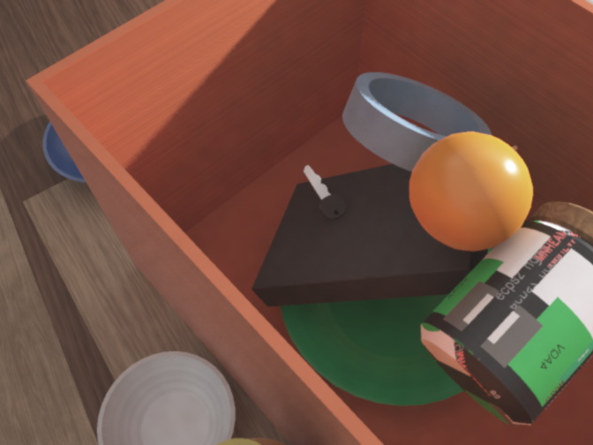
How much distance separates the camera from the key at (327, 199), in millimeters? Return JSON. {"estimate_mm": 424}
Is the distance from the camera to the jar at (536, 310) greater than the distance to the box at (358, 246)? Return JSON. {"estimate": false}
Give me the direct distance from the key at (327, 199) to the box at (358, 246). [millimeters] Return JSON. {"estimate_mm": 51}
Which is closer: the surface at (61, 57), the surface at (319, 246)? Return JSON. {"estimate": "surface at (319, 246)"}
